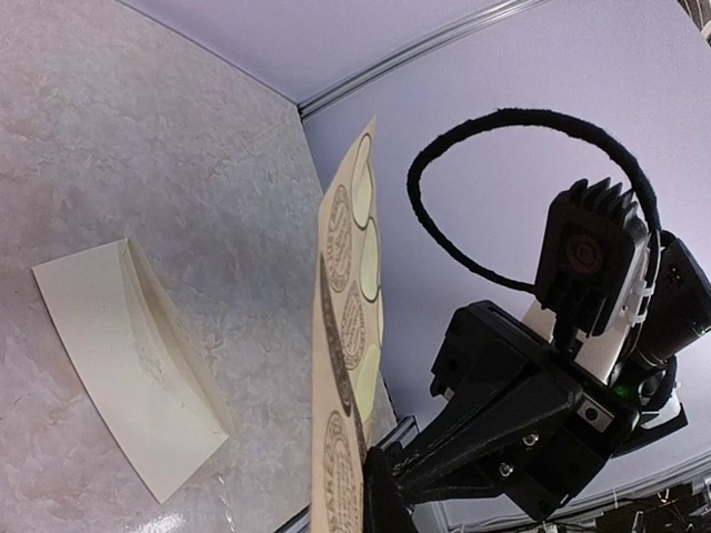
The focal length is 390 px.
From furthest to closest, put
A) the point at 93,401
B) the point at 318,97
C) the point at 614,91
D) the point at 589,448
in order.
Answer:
1. the point at 318,97
2. the point at 614,91
3. the point at 93,401
4. the point at 589,448

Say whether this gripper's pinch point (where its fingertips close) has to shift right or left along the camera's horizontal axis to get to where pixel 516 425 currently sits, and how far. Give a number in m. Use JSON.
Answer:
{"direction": "right", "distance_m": 0.055}

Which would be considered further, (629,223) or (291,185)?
(291,185)

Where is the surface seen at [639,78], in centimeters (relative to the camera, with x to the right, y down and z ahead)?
(56.7, -37.9, 58.0)

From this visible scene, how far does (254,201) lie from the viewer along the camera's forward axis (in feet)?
1.830

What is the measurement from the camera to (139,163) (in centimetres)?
37.7

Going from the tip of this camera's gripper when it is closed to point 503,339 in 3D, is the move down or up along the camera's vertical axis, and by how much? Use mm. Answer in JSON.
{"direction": "up", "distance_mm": 19}

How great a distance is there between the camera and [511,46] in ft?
2.288

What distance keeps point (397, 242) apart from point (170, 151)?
1.605 ft

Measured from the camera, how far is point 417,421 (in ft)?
2.522

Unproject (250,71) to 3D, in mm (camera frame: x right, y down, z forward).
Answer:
(-213, -393, 704)

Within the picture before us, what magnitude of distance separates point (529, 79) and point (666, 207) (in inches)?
14.55

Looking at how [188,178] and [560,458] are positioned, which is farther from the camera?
[188,178]

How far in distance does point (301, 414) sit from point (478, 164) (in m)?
0.558

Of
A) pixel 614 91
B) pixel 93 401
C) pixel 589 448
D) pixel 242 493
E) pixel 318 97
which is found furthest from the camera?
pixel 318 97

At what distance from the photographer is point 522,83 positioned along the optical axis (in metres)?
0.690

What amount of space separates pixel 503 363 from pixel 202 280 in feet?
1.150

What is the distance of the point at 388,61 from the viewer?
2.612ft

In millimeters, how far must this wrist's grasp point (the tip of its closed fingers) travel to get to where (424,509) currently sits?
706

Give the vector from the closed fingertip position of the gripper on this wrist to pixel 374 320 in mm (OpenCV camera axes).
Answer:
(4, -35, 20)

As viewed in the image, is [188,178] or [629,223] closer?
[629,223]

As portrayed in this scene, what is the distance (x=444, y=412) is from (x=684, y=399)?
2.432 ft

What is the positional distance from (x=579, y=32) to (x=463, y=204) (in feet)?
1.534

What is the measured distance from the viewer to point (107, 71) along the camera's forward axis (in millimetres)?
360

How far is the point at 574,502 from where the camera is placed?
1.986 ft

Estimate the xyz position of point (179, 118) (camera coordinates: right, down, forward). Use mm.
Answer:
(-234, -197, 458)

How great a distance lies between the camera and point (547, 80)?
66.7cm
